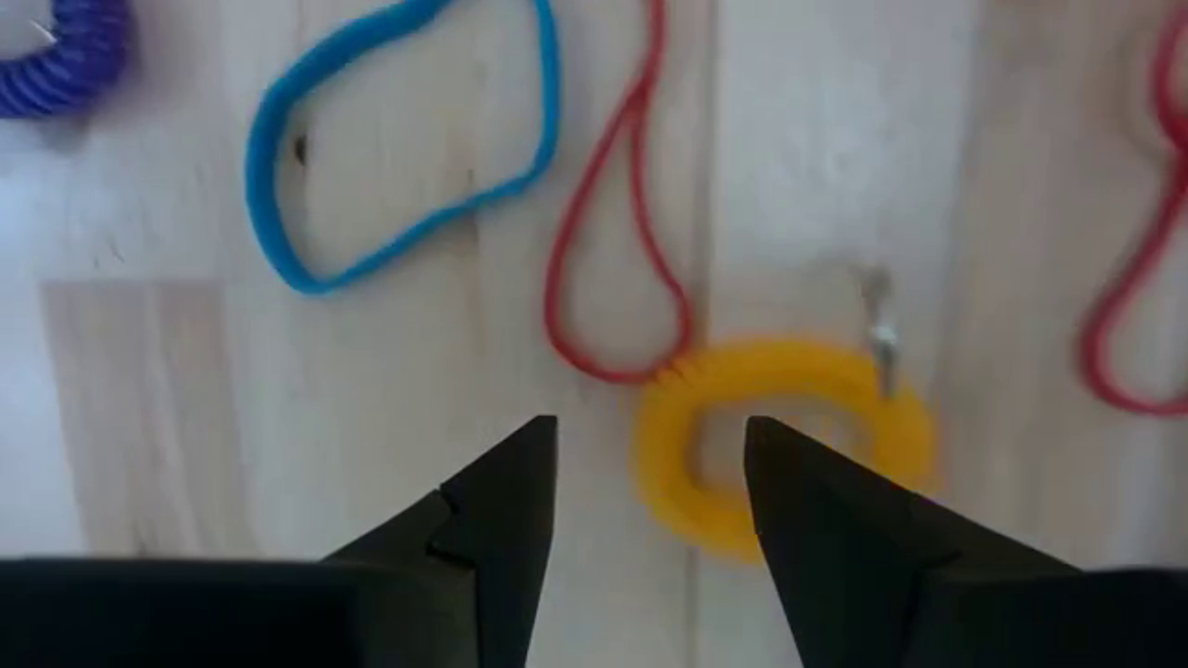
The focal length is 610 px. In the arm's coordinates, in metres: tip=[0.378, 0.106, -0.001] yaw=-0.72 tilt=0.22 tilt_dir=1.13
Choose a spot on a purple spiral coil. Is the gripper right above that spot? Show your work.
Purple spiral coil: at (56, 80)
Spot straight below the gripper: (652, 426)
Offset right in the picture ≈ -0.108 m
Offset up in the picture ≈ 0.065 m
Picture right, in the arm's axes = (cos(yaw), sin(yaw)) = (cos(-0.72), sin(-0.72)) = (0.752, -0.659)
Picture up, in the arm's axes = (-sin(yaw), cos(yaw)) = (0.659, 0.752)
Move = offset right * picture right + offset up * picture up = -0.108 * (0.752, -0.659) + 0.065 * (0.659, 0.752) = (-0.038, 0.120) m
Goal = tip + move = (0.378, 0.106) + (-0.038, 0.120) = (0.340, 0.226) m
Distance to move = sqrt((-0.038)^2 + 0.120^2) = 0.126 m
Lined up (within 0.02 m)? 0.126 >= 0.02, so no
